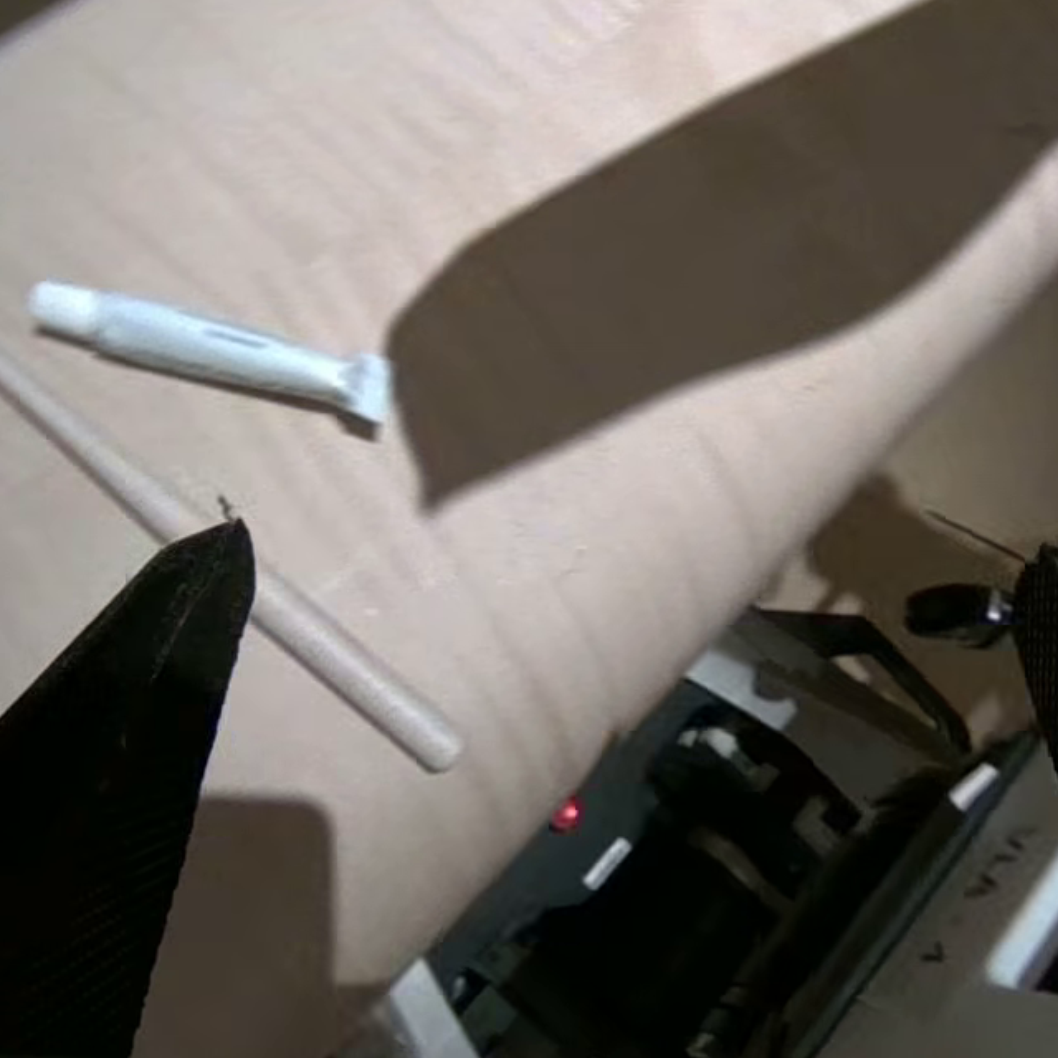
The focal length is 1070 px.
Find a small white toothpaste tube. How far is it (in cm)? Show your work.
Position in the image: (171, 339)
Edge pixels: (30, 301), (390, 394)
Size in the image = √((390 − 30)² + (394 − 301)²) = 372 px
True size ≈ 7.4 cm
Depth = focal length × true size ÷ size in the image = 1070 × 7.4 ÷ 372 = 21.3 cm
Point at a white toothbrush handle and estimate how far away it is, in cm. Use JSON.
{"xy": [288, 615], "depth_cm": 21.8}
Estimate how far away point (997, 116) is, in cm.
30.1
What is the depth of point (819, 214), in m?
0.28
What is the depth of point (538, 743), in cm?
23.7
